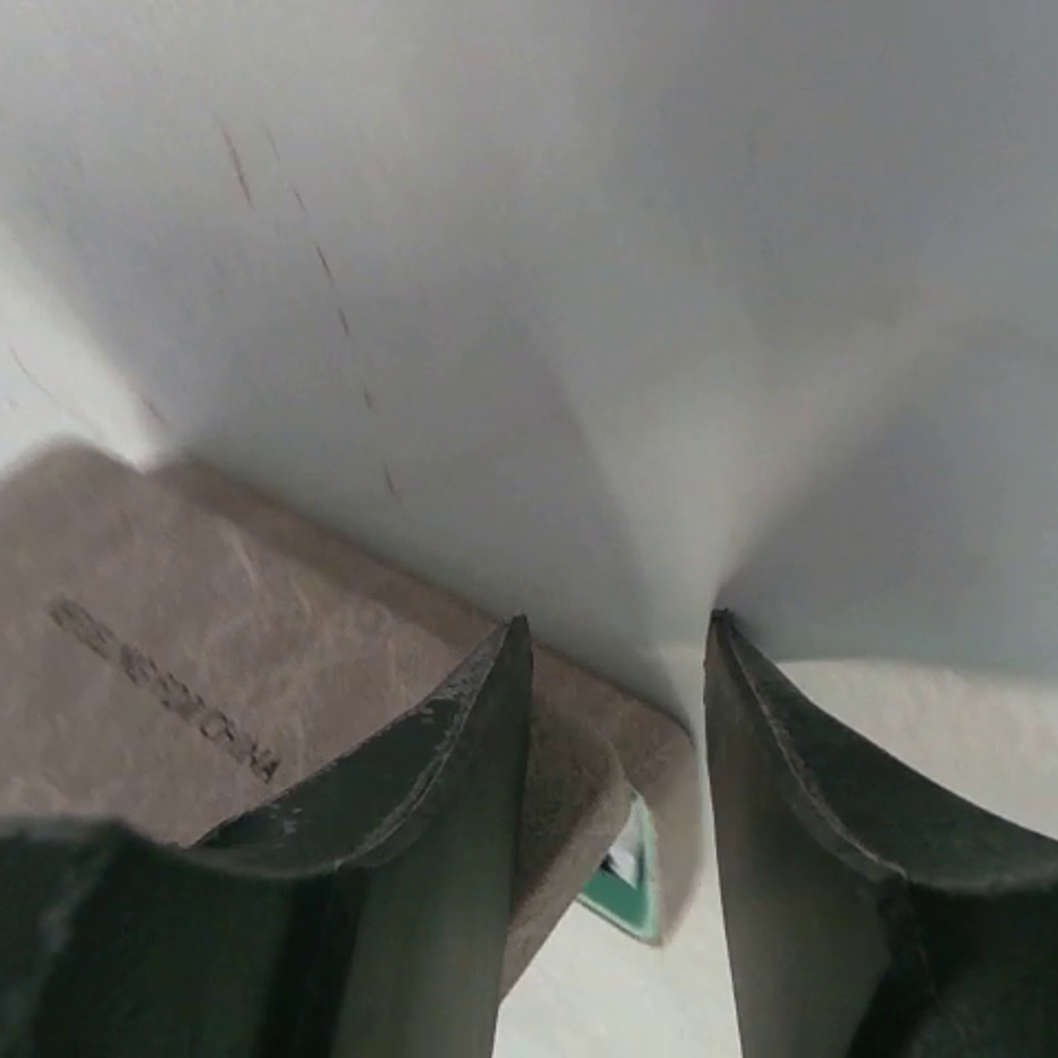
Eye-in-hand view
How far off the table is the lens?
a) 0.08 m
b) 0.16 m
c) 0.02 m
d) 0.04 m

a)

